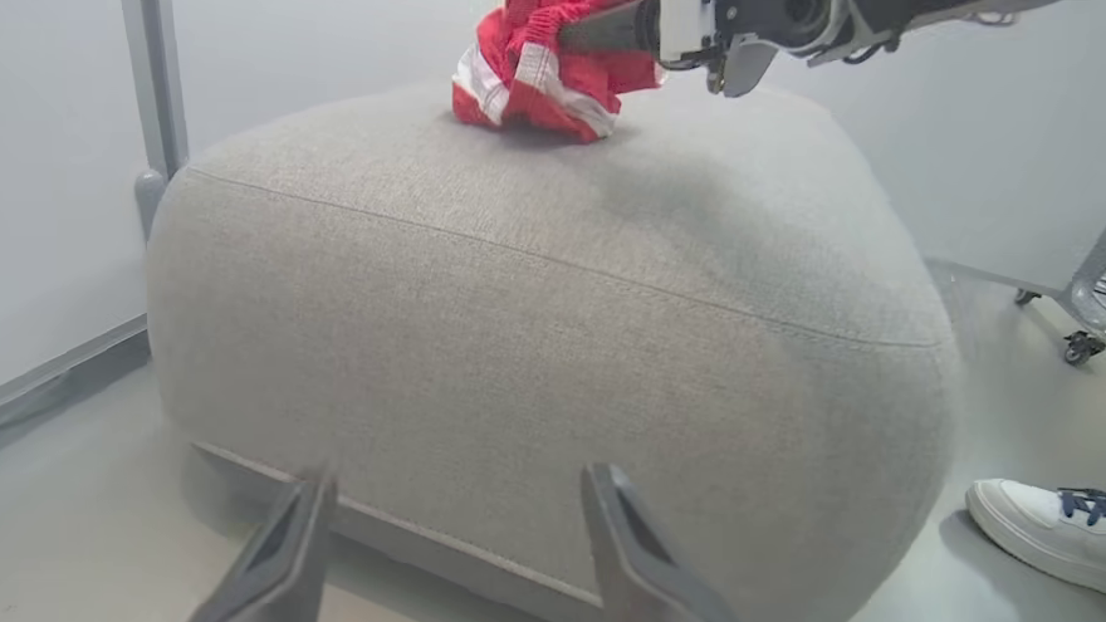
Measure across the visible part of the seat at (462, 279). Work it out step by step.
Actual size ≈ 49.6 cm
Edge pixels: (168, 191), (956, 429)
Size in pixels = √((956 - 168)² + (429 - 191)²) = 823 px
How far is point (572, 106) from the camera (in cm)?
40.6
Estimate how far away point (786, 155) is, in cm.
46.3
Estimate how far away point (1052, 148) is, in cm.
99.4
